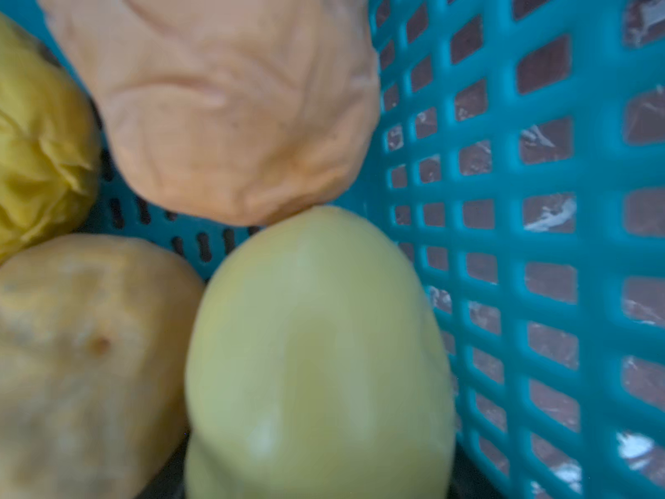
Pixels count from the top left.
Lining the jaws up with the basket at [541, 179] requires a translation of 4.6 centimeters right and 7.3 centimeters up.
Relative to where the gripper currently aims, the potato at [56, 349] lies 6.0 centimeters left and 3.9 centimeters up.
